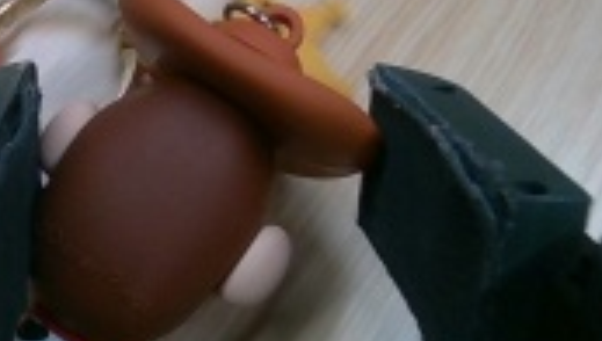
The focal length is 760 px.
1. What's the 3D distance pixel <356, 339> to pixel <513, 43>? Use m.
My estimate is 0.062 meters.
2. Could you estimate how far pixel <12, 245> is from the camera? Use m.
Roughly 0.076 meters.
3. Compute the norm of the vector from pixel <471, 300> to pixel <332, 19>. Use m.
My estimate is 0.069 meters.
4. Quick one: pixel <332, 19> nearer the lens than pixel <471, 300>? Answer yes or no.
no
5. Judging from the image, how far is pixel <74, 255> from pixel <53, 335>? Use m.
approx 0.010 meters
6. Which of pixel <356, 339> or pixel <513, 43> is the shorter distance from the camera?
That's pixel <356, 339>.
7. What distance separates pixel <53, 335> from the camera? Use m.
Depth: 0.084 meters.
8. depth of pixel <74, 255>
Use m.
The camera is 0.081 meters from pixel <74, 255>.
